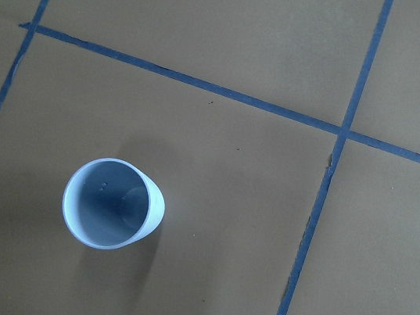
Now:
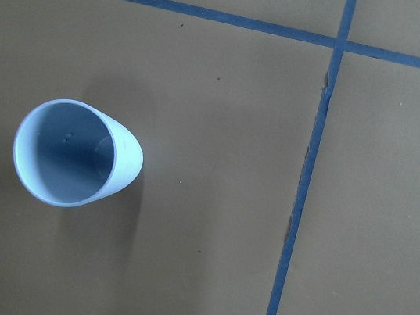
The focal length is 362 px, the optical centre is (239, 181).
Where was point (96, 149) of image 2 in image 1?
[123, 198]
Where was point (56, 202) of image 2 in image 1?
[92, 244]
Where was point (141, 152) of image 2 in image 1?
[164, 206]
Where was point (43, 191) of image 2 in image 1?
[81, 233]
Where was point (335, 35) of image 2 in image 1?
[339, 124]
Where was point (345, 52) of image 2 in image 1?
[347, 139]
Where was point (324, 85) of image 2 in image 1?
[328, 165]
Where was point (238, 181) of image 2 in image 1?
[245, 240]
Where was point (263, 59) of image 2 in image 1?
[277, 137]
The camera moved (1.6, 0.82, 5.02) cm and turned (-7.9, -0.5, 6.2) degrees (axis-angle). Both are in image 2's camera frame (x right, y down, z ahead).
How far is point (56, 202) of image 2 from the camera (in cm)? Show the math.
Same point in image 1: (92, 244)
Lens distortion: small
Without the rotation = (92, 244) rotated by (7.9, 0.5, -6.2) degrees = (103, 208)
Parallax in x = 103 - 56 = 47 px
Pixels from centre = 103 - 239 = -136 px
Depth = (focal length · move right - pixels from centre · move ahead) / parallax = (362 · 1.6 - (-136) · 5.02) / 47 = (579.2 - (-682.72)) / 47 = 1261.92 / 47 = 26.8 cm
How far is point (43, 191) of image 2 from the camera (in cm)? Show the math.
Same point in image 1: (81, 233)
Lens distortion: small
Without the rotation = (81, 233) rotated by (7.9, 0.5, -6.2) degrees = (91, 199)
Parallax in x = 91 - 43 = 48 px
Pixels from centre = 91 - 239 = -148 px
Depth = (focal length · move right - pixels from centre · move ahead) / parallax = (362 · 1.6 - (-148) · 5.02) / 48 = (579.2 - (-742.96)) / 48 = 1322.16 / 48 = 27.5 cm
